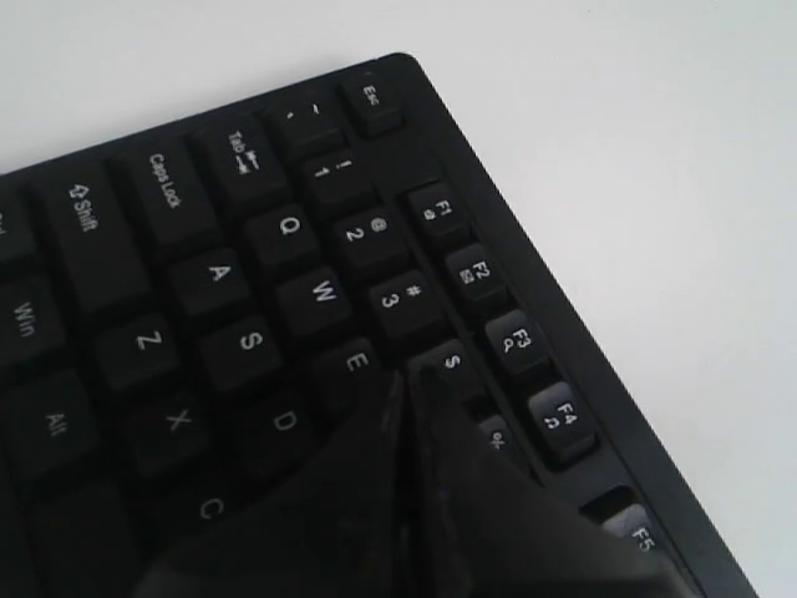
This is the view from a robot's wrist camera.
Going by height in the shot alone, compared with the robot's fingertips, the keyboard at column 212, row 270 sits higher.
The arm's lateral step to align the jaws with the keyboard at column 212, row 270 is 43 mm to the left.
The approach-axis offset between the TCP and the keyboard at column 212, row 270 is 31 mm.
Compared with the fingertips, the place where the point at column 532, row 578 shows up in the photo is lower.
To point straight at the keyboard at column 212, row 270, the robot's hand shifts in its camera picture up.
